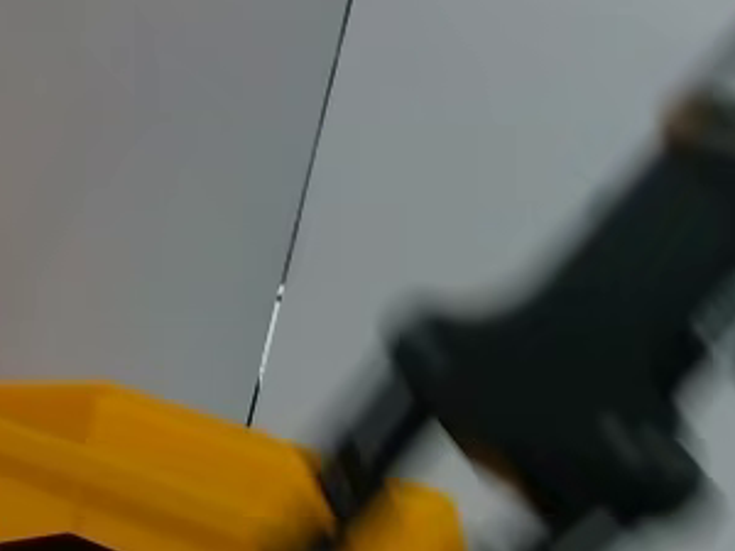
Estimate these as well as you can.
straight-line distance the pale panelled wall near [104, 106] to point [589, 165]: 0.302 metres
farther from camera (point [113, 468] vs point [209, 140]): point [209, 140]
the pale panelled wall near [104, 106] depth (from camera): 0.739 metres
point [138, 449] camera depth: 0.657 metres
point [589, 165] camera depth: 0.893 metres
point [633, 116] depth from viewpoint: 0.883 metres
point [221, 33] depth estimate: 0.817 metres
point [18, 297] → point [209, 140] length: 0.166 metres
